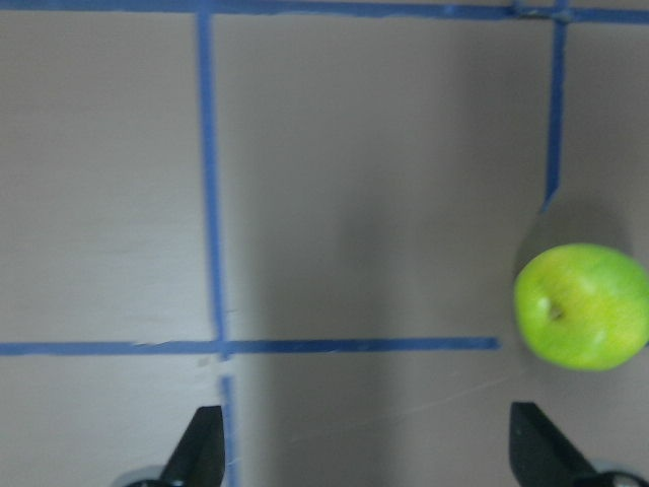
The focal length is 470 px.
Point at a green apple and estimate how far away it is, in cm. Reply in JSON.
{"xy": [580, 293], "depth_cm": 33.5}
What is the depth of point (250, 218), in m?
0.366
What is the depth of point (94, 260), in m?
0.368
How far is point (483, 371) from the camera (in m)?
0.390
